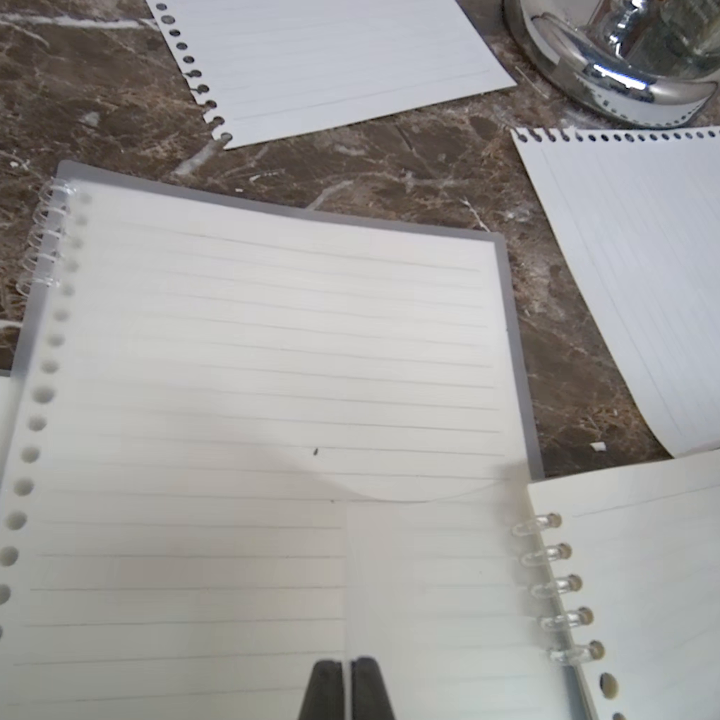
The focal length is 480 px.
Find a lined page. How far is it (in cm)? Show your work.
Position in the image: (292, 63)
Edge pixels: (181, 71), (504, 71)
Size in pixels = 504 - 181 = 323 px
Physical size: about 17.9 cm
Depth = focal length * physical size / size in pixels = 480 * 17.9 / 323 = 26.6 cm
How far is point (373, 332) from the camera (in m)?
0.190
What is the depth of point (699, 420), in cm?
21.2
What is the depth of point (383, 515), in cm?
16.4
